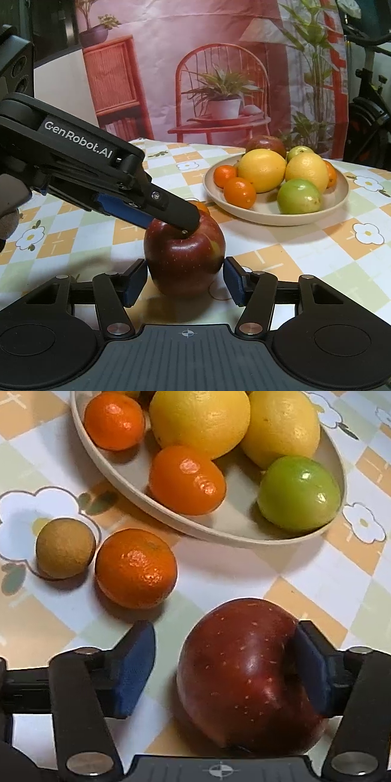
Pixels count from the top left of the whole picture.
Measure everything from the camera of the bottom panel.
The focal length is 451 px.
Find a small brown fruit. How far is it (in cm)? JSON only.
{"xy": [64, 548], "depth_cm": 18.9}
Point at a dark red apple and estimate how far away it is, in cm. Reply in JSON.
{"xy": [244, 678], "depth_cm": 14.1}
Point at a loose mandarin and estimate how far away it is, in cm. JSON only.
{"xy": [136, 568], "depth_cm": 19.2}
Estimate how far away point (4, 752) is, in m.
0.060
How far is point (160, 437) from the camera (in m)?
0.257
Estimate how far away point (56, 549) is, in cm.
18.7
